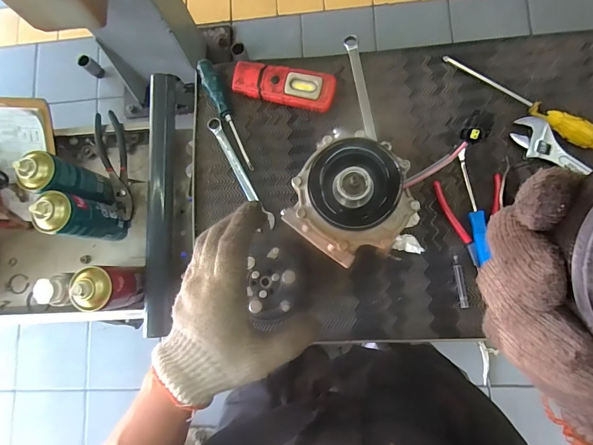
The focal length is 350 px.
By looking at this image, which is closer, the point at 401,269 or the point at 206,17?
the point at 401,269

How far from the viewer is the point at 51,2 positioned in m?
0.791

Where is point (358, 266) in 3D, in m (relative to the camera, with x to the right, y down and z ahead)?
(0.093, 0.065, 0.526)

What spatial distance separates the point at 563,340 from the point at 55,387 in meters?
1.811

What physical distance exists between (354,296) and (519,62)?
43.9 cm

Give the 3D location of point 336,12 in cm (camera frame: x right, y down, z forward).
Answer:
(16.8, -87.8, 148.0)

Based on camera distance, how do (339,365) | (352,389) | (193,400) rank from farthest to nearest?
(339,365) > (352,389) > (193,400)

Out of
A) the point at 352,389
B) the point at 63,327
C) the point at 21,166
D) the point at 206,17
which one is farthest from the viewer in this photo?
the point at 206,17

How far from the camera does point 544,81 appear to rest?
53.9cm

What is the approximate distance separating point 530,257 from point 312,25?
5.204 ft

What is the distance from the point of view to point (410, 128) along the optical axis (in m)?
0.554

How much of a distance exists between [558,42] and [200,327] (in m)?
0.652

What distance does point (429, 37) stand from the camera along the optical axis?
1455mm

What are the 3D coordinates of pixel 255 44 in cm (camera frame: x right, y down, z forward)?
(-17.5, -76.7, 152.6)

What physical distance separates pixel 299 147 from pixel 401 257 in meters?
0.232

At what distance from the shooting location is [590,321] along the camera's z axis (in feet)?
0.442

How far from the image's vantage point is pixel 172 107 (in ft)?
2.062

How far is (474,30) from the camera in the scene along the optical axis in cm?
142.5

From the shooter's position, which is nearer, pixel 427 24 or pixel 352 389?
pixel 352 389

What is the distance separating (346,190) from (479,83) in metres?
0.339

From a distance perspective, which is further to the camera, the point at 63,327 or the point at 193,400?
the point at 63,327

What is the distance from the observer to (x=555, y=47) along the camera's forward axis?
54.2 centimetres

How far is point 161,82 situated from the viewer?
2.017 ft
